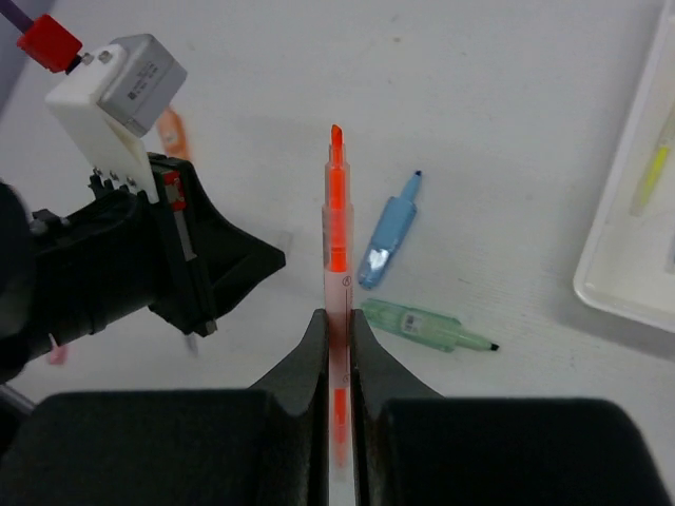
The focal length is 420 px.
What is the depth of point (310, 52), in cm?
44.7
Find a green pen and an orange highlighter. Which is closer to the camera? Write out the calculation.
Green pen: at (441, 332), depth ≈ 32.6 cm
Orange highlighter: at (339, 211), depth ≈ 12.7 cm
Compare the depths: 12.7 < 32.6
Answer: orange highlighter
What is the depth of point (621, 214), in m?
0.311
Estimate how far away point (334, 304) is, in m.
0.137
